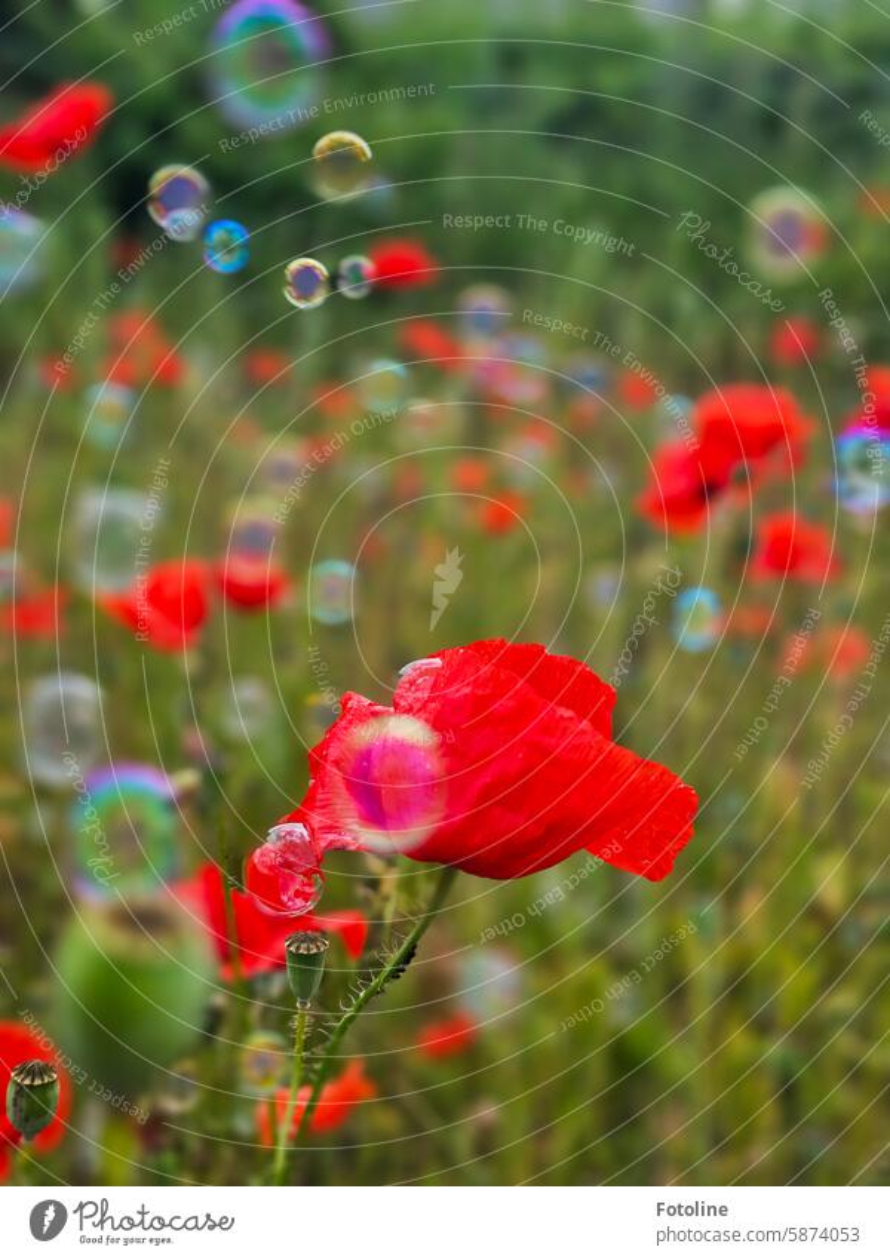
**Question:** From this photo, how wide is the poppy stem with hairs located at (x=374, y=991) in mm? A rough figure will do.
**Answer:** About 2 mm.

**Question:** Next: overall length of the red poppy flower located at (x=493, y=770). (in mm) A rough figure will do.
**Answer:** About 71 mm.

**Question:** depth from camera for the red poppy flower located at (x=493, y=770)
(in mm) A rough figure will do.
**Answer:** About 436 mm.

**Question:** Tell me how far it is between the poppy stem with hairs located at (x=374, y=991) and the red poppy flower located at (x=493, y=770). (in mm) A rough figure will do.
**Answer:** About 50 mm.

